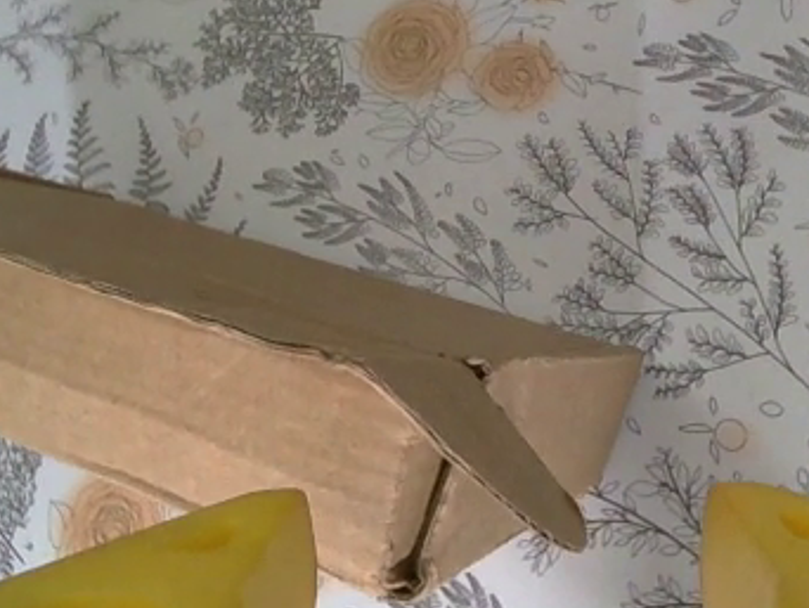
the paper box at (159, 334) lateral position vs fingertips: left by 2.1 in
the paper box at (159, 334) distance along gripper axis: 2.1 in
